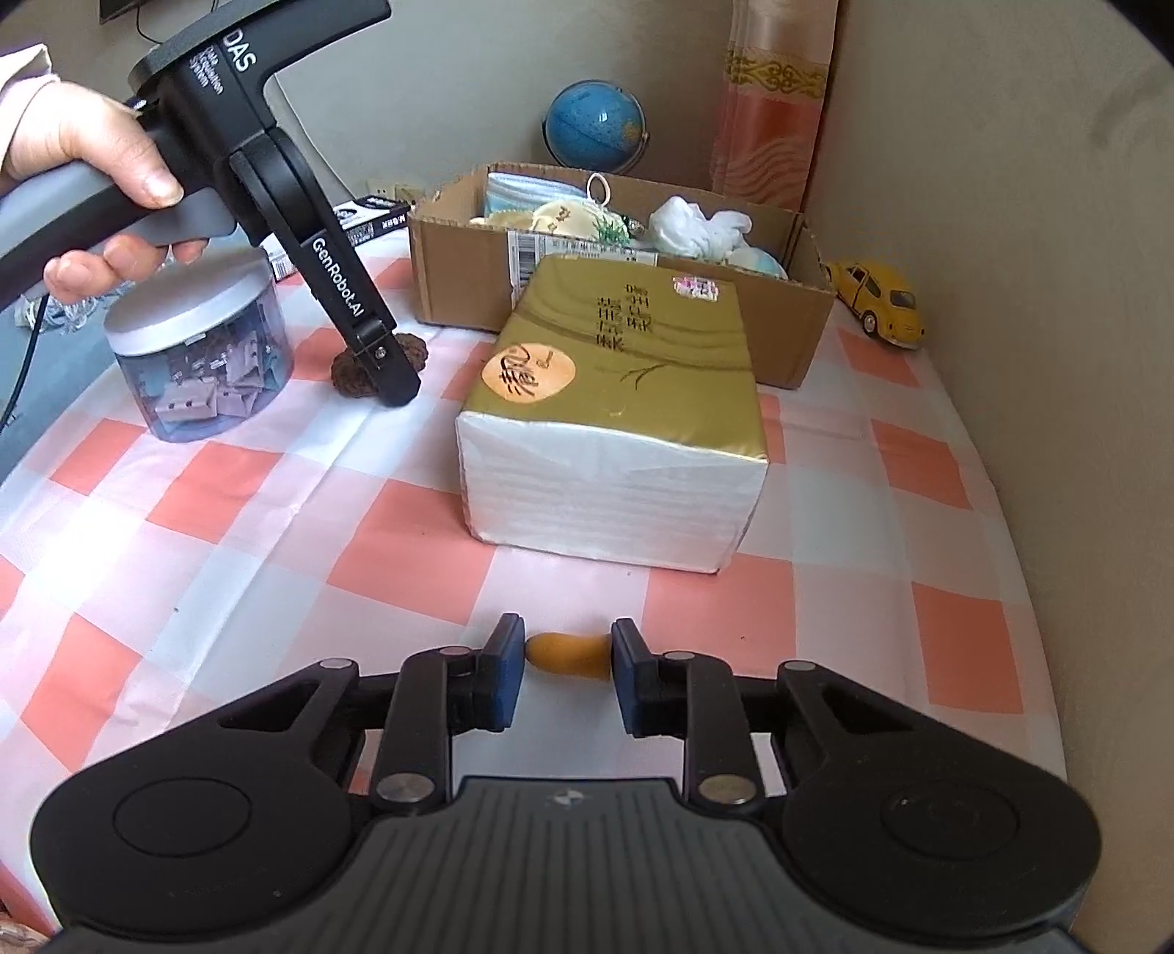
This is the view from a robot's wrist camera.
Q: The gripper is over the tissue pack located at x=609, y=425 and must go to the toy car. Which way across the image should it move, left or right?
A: right
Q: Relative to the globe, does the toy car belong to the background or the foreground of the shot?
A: the foreground
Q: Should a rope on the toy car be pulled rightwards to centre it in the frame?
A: no
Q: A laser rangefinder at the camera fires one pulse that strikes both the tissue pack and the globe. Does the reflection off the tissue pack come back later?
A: no
